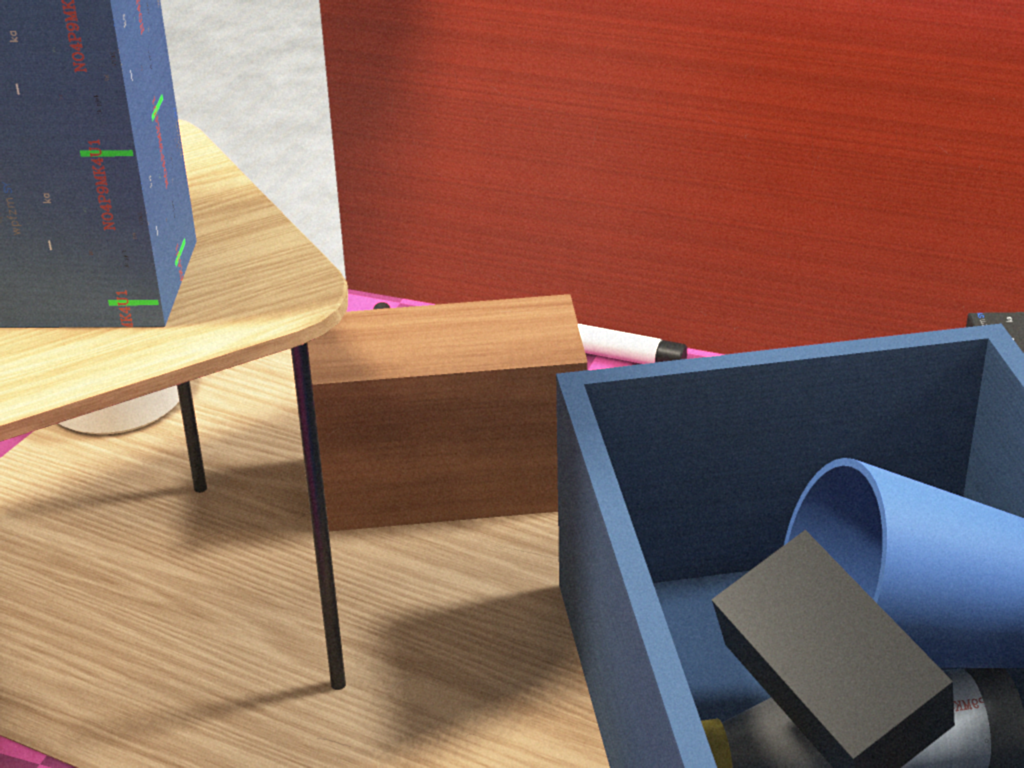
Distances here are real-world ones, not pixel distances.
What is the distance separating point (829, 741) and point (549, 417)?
10.58 inches

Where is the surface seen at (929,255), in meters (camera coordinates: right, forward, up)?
(0.291, 1.187, 0.090)

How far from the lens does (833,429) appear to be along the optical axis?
2.487ft

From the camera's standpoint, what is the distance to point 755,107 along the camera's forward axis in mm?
1172

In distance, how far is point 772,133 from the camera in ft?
3.86

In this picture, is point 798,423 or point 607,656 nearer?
point 607,656

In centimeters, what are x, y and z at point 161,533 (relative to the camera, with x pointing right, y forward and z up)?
(-17.2, 83.7, -7.3)

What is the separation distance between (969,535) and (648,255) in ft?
2.12

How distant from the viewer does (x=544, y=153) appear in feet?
4.10

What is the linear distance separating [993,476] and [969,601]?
0.428 ft

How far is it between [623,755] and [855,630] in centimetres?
12.3

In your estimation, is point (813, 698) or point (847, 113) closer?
point (813, 698)

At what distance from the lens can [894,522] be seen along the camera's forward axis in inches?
24.73

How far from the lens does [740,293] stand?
1258mm

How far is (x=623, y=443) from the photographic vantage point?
74.4cm

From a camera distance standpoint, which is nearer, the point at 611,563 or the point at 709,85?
the point at 611,563

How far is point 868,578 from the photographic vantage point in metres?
0.70
